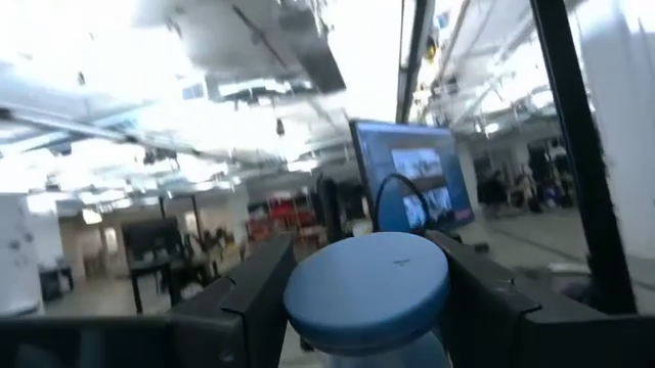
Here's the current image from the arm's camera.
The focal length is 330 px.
**Guess how far the spot at pixel x=313, y=110 is from the lens.
a: 35.7 feet
b: 24.5 feet
c: 52.2 feet
d: 16.8 feet**
d: 16.8 feet

**Which one is deeper in the image, the spot at pixel x=583, y=155 or the spot at pixel x=448, y=79?
a: the spot at pixel x=448, y=79
b: the spot at pixel x=583, y=155**
a: the spot at pixel x=448, y=79

**how far between the spot at pixel x=313, y=110 and the spot at pixel x=96, y=129
a: 5.0 feet
b: 17.8 feet
c: 33.7 feet
d: 9.4 feet**
d: 9.4 feet

**Quick one: depth of the spot at pixel x=16, y=71?
a: 4.6 feet
b: 6.8 feet
c: 10.0 feet**
c: 10.0 feet

**From this vantage point, how far off is the spot at pixel x=429, y=102?
a: 16.1 feet
b: 29.1 feet
c: 4.9 feet
d: 8.9 feet**
a: 16.1 feet

**What depth would a depth sensor at the camera report for the spot at pixel x=238, y=227?
a: 8.6 feet
b: 17.0 feet**
b: 17.0 feet

